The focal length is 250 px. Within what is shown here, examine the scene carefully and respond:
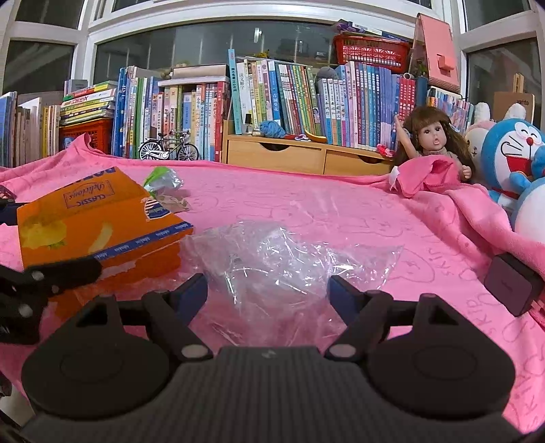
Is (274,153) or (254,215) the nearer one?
(254,215)

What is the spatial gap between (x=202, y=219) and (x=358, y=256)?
0.723 ft

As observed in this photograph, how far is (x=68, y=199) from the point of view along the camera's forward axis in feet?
0.512

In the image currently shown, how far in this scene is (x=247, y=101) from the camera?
625 mm

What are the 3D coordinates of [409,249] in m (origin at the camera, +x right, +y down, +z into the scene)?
(0.175, 0.039, 0.282)

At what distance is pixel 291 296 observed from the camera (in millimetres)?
132

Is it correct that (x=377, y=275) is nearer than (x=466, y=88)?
Yes

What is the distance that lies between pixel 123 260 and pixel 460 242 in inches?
14.69

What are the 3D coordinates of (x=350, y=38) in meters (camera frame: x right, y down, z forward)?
(0.216, -0.484, 0.532)

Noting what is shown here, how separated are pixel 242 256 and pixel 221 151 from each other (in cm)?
53.8

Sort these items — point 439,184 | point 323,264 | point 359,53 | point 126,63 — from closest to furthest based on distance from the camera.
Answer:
point 323,264 < point 439,184 < point 359,53 < point 126,63

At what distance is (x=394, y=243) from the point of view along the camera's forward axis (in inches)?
11.64

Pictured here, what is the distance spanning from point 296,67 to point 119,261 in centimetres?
64.3

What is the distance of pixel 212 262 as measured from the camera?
0.464 ft

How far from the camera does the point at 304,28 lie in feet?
2.296

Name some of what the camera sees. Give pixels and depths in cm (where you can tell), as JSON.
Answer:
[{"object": "crumpled clear plastic bag", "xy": [282, 252]}, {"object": "toy bicycle", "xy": [169, 150], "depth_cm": 65.0}, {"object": "doll", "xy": [433, 143], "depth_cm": 44.3}, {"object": "small black block", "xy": [511, 286]}]

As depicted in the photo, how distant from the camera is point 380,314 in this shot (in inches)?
2.92

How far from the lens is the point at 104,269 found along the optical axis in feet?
0.450
